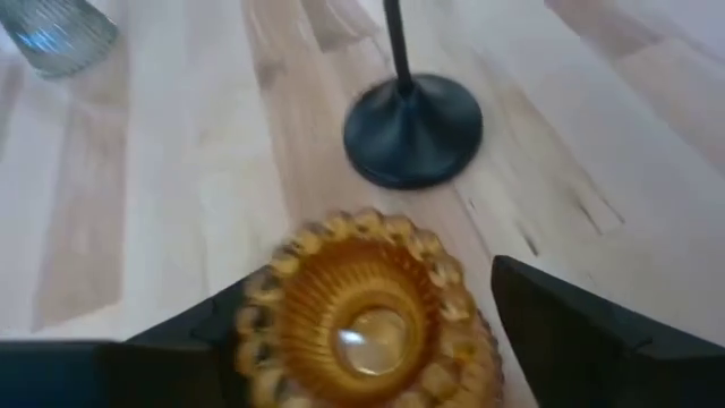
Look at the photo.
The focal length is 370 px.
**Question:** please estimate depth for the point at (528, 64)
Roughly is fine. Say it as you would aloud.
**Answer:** Nineteen centimetres

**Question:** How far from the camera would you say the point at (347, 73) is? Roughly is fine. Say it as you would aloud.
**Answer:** Twenty-one centimetres

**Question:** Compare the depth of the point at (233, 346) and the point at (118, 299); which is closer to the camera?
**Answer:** The point at (233, 346)

